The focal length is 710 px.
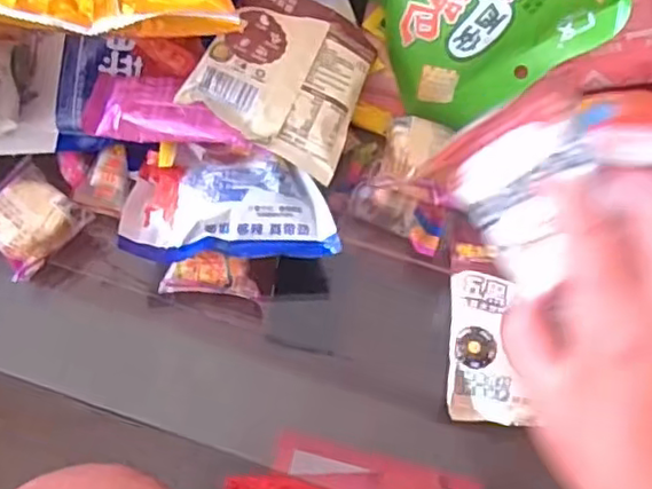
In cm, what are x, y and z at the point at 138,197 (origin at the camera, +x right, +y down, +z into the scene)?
(-9.9, -2.5, 36.9)

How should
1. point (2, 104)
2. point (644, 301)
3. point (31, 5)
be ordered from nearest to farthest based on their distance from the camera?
point (644, 301) → point (31, 5) → point (2, 104)

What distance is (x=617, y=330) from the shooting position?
0.897 feet

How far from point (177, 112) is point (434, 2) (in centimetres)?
15.1

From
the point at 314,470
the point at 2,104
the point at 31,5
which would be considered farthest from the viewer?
the point at 314,470

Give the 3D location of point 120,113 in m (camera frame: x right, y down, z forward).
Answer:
(-0.107, -0.069, 0.365)

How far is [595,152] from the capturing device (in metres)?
0.314

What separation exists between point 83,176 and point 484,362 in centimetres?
24.0

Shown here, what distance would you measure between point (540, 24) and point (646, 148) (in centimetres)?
9.9

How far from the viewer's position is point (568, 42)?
37.4 centimetres

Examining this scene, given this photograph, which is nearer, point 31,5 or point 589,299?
point 589,299

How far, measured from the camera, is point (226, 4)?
31.6cm

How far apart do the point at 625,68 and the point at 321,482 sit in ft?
1.429

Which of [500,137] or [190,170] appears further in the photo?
[190,170]

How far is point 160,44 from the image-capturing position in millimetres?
379

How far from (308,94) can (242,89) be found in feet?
0.114

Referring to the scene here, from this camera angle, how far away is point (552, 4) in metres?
0.363

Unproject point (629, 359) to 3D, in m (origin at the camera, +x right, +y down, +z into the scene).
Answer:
(0.112, 0.042, 0.269)

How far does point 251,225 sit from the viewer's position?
366 mm

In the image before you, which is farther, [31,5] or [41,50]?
[41,50]

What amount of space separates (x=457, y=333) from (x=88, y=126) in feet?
0.719

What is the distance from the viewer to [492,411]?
362mm

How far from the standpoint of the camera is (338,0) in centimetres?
41.2
